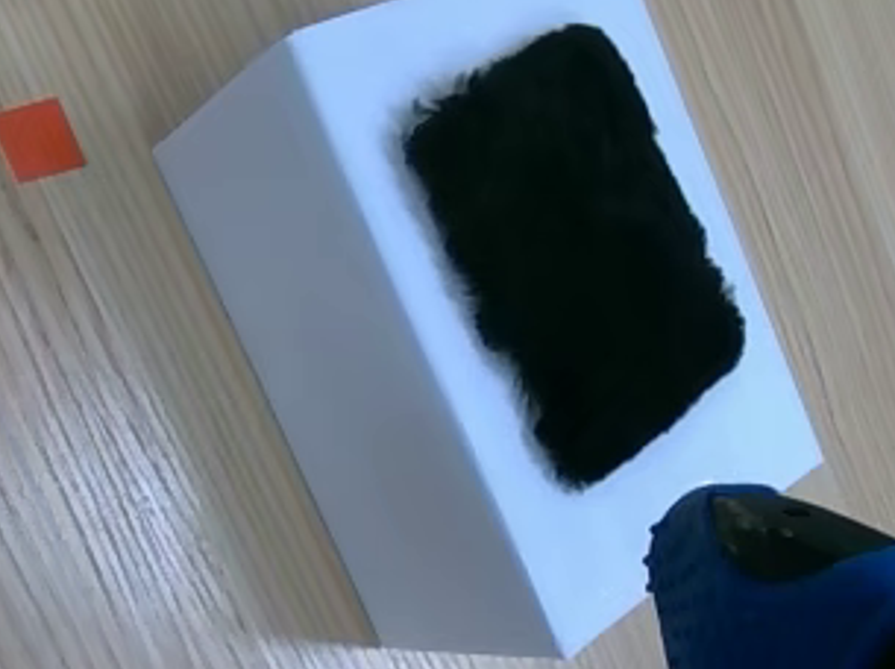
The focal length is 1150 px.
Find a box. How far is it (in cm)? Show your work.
Location: (468, 550)
Opposite edges: (369, 9), (627, 610)
Apparent size = √((627 − 369)² + (610 − 9)²) = 654 px
Physical size ≈ 15.1 cm
Distance = focal length × physical size / apparent size = 1150 × 15.1 / 654 = 26.6 cm
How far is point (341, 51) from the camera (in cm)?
24.9
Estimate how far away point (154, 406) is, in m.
0.31
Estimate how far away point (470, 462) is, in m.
0.26
